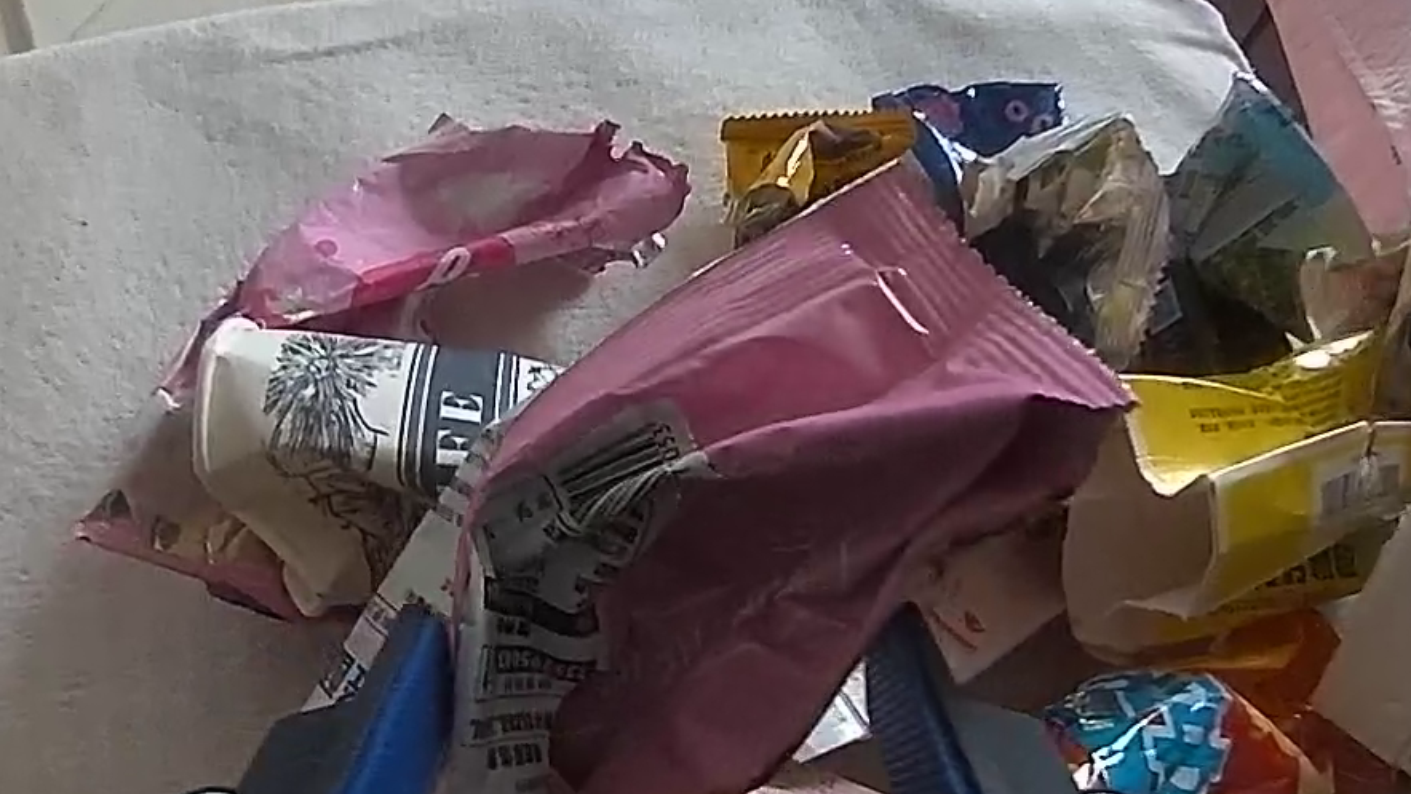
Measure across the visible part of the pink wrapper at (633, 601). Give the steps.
Physical size ~ 5.0 cm
Opposite edges: (495, 457), (782, 757)
Size in pixels = sqrt((782 - 495)**2 + (757 - 457)**2) = 415 px
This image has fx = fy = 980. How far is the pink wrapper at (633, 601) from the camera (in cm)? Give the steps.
Depth = focal length * physical size / size in pixels = 980 * 5.0 / 415 = 11.8 cm
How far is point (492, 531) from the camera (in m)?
0.114
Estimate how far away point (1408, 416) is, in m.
0.204
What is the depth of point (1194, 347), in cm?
23.6
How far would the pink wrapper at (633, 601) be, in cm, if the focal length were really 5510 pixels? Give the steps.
Depth = focal length * physical size / size in pixels = 5510 * 5.0 / 415 = 66.4 cm
